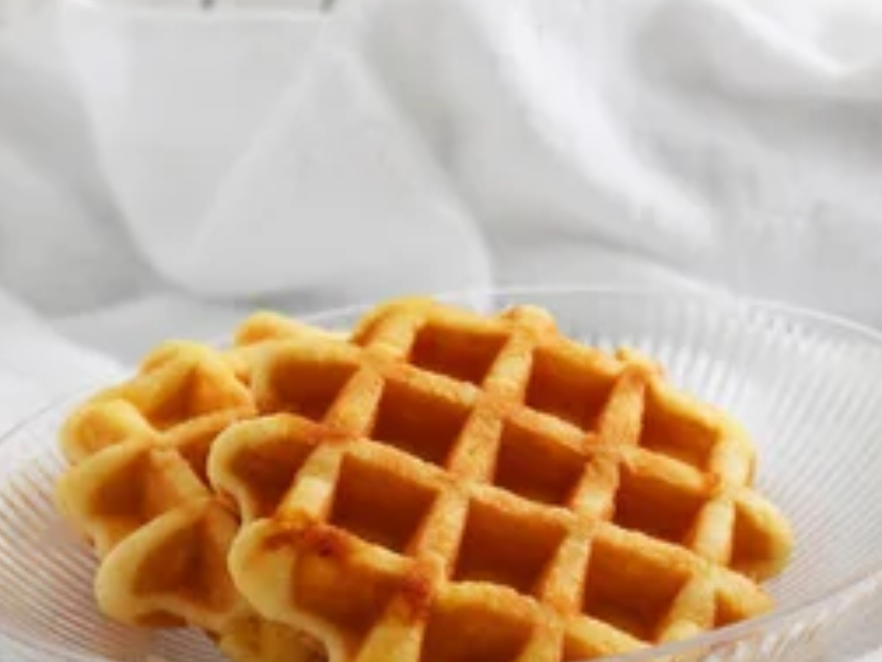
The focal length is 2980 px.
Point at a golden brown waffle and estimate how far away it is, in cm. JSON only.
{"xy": [484, 499], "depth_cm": 54.7}
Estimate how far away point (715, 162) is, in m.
0.816
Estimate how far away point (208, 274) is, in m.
0.786
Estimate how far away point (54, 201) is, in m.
0.819
